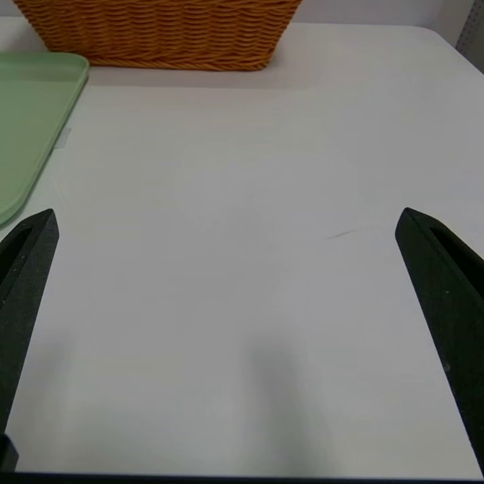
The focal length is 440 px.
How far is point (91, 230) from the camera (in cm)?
27.0
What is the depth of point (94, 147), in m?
0.339
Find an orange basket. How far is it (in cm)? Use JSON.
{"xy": [213, 32], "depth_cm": 41.3}
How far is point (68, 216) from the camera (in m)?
0.279
